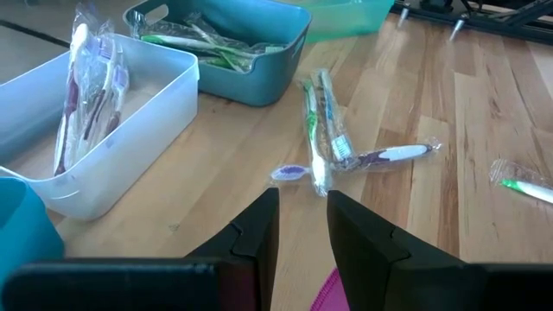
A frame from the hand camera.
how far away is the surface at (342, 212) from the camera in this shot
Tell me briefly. 85 millimeters, roughly.
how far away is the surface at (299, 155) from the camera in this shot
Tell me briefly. 295 millimeters, roughly.
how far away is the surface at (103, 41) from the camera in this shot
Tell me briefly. 293 millimeters, roughly.
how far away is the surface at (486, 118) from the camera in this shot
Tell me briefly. 360 millimeters, roughly.
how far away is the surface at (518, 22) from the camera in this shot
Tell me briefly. 533 millimeters, roughly.
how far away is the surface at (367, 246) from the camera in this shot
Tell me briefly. 69 millimeters, roughly.
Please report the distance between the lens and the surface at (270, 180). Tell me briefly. Somewhere near 270 millimeters.
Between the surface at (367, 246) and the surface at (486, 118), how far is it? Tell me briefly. They're about 390 millimeters apart.
